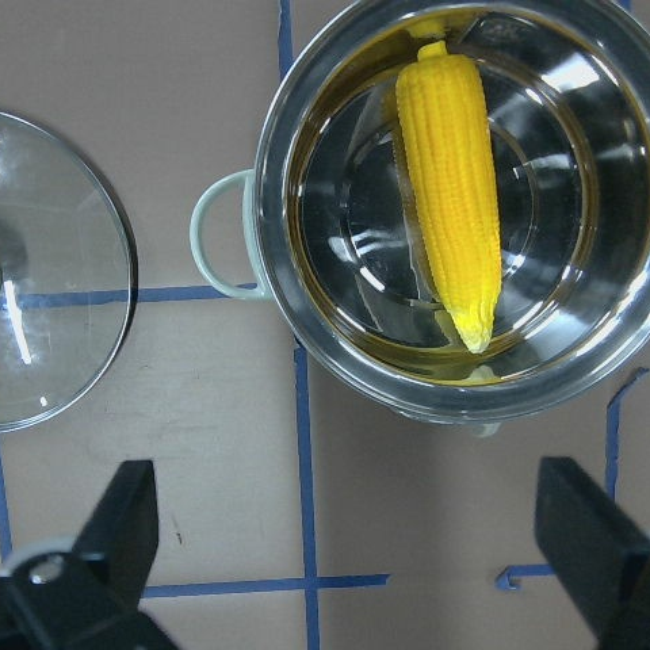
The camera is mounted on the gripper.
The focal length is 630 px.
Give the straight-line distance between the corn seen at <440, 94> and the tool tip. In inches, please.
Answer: 10.8
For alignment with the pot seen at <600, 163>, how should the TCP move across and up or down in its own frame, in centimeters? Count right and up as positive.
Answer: (+16.5, +8.7)
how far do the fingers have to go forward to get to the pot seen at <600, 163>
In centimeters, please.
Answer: 25.0
